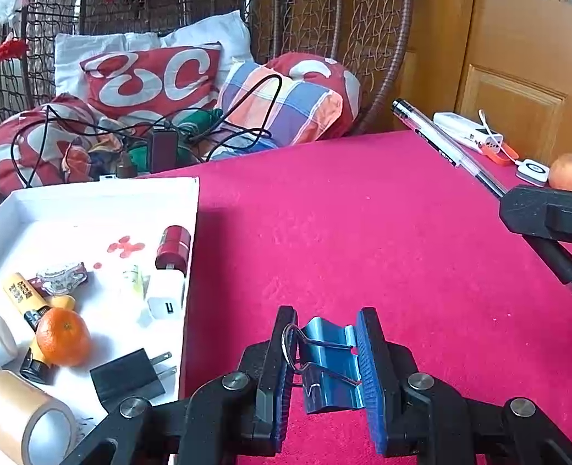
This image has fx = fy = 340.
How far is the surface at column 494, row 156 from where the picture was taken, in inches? That's 20.8 inches.
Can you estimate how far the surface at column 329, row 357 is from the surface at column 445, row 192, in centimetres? 39.1 centimetres or so.
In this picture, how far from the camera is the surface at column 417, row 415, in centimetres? It's roughly 6.8 centimetres from the lens.
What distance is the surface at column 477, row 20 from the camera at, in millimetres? Looks like 547 millimetres.
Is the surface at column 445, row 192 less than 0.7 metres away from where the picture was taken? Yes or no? Yes.
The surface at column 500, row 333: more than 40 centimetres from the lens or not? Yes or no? No.
